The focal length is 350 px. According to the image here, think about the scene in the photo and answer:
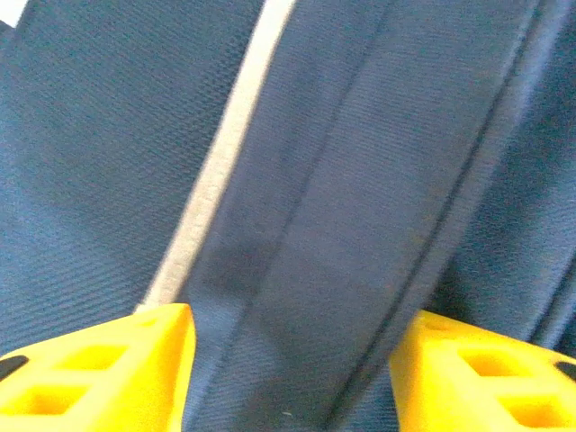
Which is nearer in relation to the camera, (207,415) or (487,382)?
(487,382)

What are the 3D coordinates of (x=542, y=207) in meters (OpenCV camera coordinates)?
(0.068, -0.002, 0.092)

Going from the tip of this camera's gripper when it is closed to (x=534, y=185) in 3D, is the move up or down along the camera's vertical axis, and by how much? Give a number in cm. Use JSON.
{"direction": "up", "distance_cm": 3.7}

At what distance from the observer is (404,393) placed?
8.6cm

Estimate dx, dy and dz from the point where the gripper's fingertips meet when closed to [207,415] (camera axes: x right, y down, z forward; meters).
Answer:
(-0.023, 0.027, 0.004)

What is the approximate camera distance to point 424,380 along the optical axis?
0.236ft

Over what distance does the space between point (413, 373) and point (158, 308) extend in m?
0.062

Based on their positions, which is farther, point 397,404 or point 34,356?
point 397,404

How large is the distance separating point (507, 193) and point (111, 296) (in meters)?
0.119

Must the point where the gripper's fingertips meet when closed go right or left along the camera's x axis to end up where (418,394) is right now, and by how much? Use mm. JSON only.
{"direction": "right", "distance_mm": 28}

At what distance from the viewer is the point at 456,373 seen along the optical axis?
0.061 meters

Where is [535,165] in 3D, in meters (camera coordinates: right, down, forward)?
(0.067, -0.013, 0.094)

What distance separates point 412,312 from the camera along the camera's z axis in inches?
3.16

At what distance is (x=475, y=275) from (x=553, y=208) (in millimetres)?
27

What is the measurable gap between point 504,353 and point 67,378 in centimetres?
8.1

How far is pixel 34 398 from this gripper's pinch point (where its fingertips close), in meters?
0.057

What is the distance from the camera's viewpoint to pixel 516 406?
0.057 m

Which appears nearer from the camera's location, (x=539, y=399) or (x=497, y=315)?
(x=539, y=399)

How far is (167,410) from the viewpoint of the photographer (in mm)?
79

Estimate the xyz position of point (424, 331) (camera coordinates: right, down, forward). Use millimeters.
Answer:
(30, 25, 76)

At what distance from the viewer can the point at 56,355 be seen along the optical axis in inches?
2.59

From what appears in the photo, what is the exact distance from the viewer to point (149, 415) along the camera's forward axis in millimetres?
70

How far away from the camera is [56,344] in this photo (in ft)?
0.229
